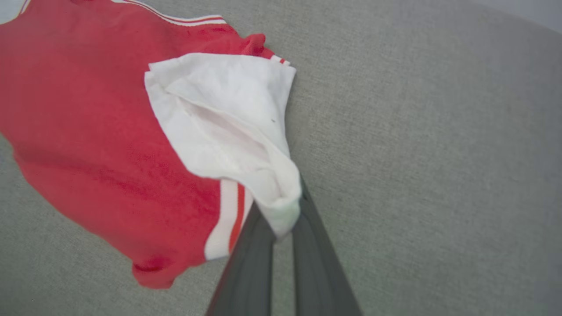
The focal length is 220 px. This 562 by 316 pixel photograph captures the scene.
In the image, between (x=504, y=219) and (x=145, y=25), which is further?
(x=145, y=25)

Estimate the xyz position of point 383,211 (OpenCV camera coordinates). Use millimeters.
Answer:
(75, 41, 153)

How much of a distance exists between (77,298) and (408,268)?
0.242m

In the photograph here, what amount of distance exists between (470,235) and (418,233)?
0.130 ft

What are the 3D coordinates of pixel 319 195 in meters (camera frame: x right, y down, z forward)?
(0.029, 0.029, 0.156)

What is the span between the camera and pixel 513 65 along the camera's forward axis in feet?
0.635

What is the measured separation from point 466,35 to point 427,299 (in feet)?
0.799

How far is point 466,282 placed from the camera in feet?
0.463

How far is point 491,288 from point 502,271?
1.6 centimetres

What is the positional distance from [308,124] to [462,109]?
0.133 meters

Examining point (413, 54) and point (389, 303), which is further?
point (413, 54)

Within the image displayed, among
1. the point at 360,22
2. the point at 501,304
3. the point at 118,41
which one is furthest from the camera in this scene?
the point at 360,22

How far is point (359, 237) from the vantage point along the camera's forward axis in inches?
5.86

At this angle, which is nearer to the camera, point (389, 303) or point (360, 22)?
point (389, 303)

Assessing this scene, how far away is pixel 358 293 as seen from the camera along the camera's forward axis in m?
0.141

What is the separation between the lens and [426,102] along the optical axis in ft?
0.580

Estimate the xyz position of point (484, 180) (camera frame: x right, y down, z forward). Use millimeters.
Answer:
(159, 19, 159)

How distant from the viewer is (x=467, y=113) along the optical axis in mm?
175

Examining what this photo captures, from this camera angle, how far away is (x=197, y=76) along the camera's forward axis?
0.155 metres

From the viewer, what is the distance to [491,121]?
173 millimetres

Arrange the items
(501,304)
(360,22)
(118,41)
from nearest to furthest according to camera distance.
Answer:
1. (501,304)
2. (118,41)
3. (360,22)

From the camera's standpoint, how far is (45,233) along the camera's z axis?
15.9cm

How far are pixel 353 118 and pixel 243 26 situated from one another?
13.5 centimetres
